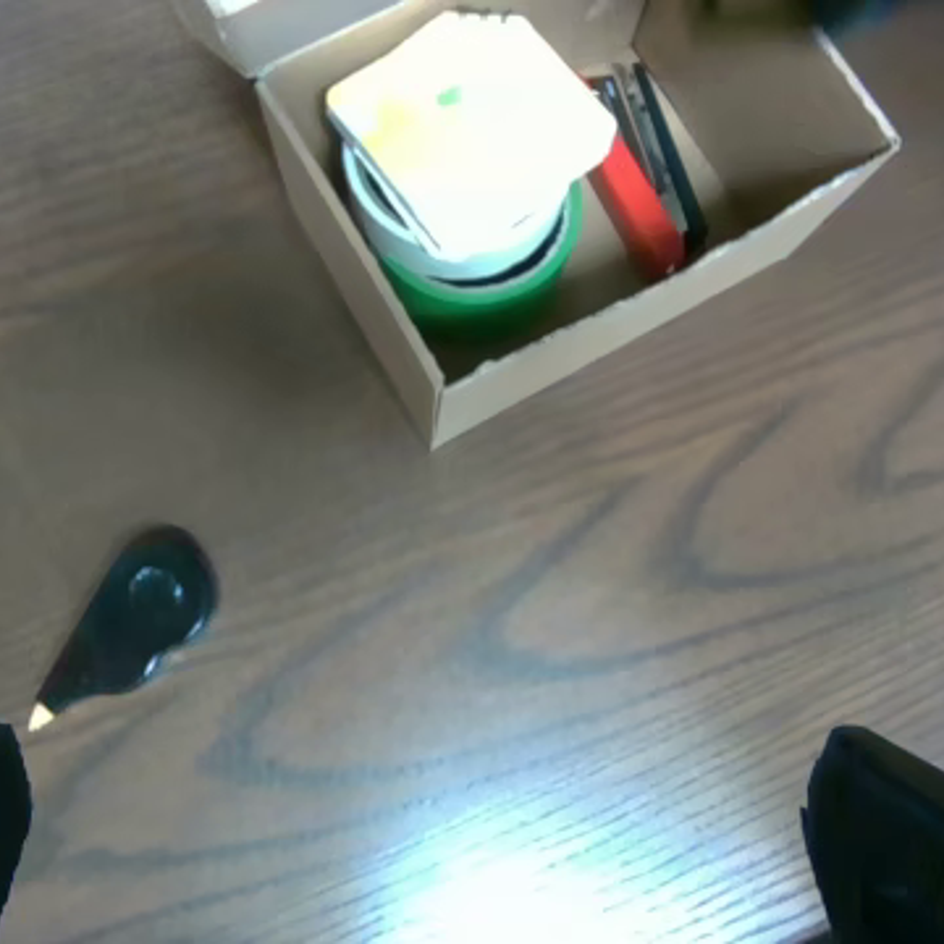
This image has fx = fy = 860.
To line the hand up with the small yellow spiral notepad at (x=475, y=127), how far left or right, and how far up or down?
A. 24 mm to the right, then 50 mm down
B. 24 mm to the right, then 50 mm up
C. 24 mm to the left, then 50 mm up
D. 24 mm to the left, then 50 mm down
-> B. 24 mm to the right, then 50 mm up
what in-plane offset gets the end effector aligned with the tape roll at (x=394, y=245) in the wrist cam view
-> 5 mm to the left, then 10 mm up
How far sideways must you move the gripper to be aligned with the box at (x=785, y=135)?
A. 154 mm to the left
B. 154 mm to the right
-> B. 154 mm to the right
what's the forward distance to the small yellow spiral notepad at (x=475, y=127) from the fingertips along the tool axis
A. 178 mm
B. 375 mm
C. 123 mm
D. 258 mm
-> D. 258 mm
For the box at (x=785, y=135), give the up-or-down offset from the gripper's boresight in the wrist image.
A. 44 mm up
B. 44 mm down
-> A. 44 mm up
